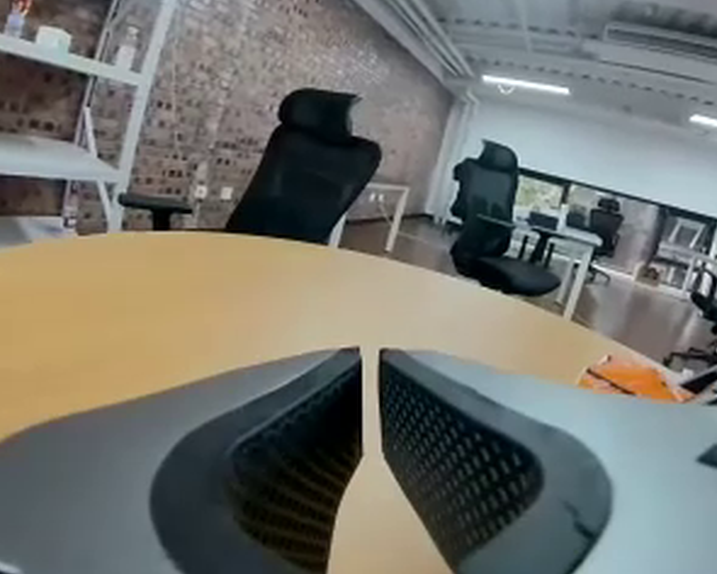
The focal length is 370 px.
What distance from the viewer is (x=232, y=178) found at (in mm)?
2599

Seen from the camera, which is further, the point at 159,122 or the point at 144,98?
the point at 159,122

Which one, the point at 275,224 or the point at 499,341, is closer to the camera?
the point at 499,341

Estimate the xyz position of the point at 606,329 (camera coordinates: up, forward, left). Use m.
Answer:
(-0.478, 2.868, -2.057)

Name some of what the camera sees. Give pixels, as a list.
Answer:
- bag (633, 378)

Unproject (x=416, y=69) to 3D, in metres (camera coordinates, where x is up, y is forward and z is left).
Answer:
(2.828, 4.216, -0.777)

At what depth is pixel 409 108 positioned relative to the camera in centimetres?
444.9

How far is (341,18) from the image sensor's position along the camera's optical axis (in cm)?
270.7

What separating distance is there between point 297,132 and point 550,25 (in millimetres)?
3864

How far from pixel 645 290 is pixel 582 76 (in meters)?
3.094

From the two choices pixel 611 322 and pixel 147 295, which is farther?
pixel 611 322

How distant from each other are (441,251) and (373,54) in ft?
7.751

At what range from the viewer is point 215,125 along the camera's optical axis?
88.33 inches

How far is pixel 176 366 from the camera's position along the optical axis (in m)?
0.349

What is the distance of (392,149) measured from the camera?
4.498m

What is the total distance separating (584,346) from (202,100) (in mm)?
2408

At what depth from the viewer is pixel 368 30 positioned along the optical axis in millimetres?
3069

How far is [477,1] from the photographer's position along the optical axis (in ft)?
9.915
